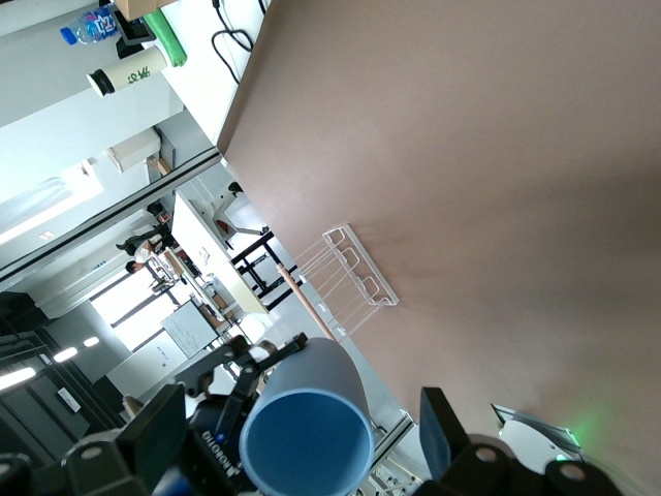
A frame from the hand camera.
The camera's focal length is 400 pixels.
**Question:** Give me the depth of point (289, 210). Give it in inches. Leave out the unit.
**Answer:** 45

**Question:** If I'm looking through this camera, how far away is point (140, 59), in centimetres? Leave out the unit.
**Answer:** 113

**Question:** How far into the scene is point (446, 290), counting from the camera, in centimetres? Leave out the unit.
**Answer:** 78

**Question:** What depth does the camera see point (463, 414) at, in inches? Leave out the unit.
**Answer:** 43

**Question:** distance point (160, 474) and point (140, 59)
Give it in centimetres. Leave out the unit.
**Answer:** 127

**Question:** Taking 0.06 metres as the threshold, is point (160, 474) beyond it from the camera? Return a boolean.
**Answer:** true

